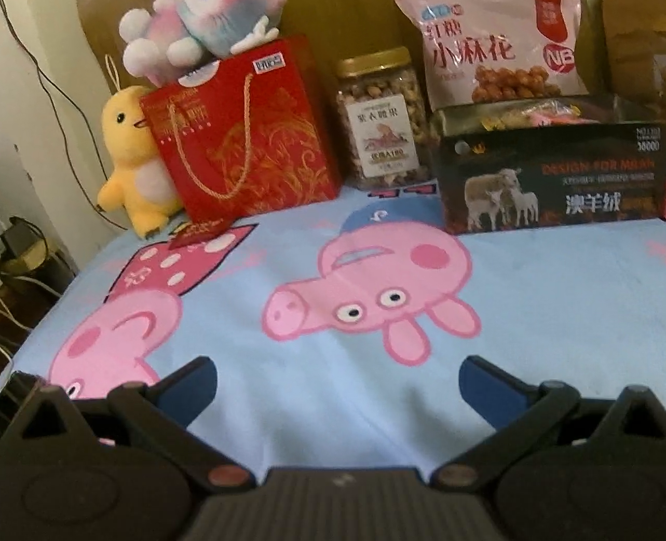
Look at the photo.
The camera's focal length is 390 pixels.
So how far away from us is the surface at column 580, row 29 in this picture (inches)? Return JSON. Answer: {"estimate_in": 13.7}
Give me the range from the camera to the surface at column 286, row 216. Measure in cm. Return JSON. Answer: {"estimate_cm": 43.1}
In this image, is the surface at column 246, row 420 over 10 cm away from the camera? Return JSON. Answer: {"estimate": true}
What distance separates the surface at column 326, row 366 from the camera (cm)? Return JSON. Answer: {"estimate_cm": 22.6}
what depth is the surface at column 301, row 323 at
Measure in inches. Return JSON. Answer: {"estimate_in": 10.4}
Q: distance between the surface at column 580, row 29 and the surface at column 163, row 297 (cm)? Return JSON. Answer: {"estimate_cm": 59.0}
